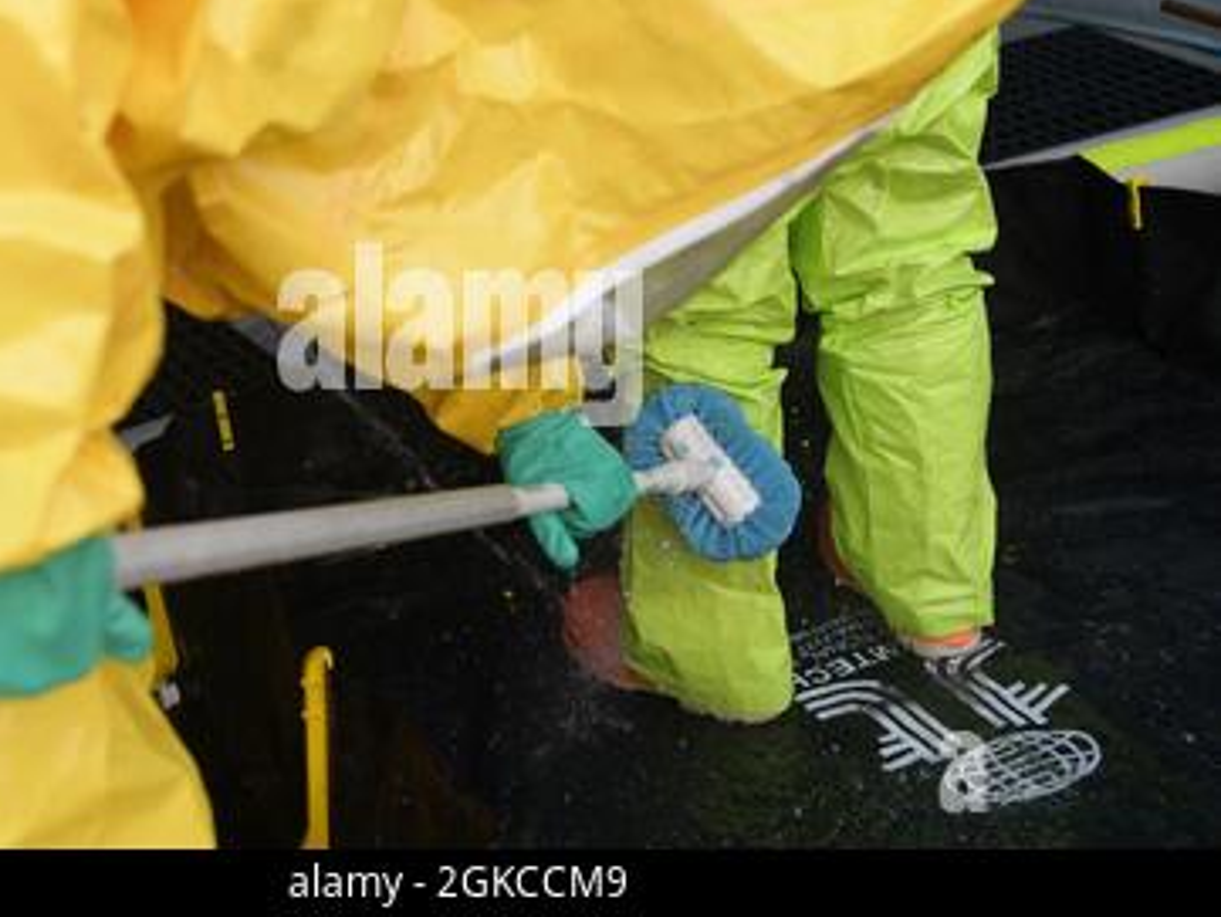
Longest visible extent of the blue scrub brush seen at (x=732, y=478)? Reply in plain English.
0.19 m, roughly.

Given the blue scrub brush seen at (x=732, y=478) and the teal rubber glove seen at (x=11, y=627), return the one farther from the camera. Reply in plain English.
Probably the blue scrub brush.

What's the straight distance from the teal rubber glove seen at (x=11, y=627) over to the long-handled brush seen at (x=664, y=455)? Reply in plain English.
Approximately 0.92 m.

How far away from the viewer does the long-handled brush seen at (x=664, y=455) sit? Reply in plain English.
It's about 2.70 m away.

